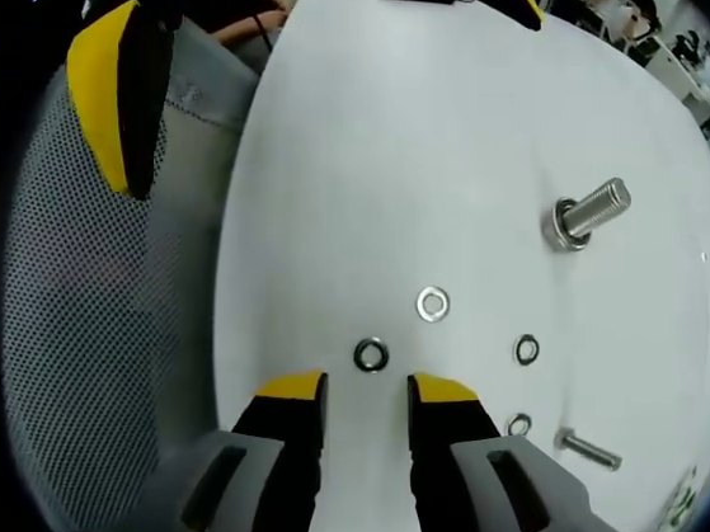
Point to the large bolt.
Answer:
[589,212]

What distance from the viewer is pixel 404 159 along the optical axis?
0.166m

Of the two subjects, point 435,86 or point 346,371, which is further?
point 435,86

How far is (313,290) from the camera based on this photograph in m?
0.152

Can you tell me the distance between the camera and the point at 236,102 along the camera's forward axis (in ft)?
0.668

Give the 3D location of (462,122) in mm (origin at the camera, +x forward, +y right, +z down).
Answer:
(170, 81, -107)

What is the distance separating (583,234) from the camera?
0.122 metres

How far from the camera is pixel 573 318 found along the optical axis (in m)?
0.133

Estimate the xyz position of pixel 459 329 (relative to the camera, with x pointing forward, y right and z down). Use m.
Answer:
(0.140, 0.058, 0.036)

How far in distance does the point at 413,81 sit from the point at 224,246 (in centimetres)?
19.5

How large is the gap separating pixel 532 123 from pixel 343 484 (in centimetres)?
29.8

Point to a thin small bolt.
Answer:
(592, 450)

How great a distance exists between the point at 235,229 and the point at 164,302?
0.247 feet

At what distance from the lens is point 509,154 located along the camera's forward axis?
0.161 metres

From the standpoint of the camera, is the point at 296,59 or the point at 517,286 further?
the point at 296,59

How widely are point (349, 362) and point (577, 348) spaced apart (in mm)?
151

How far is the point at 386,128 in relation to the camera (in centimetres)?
17.2

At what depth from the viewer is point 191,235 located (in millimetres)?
187
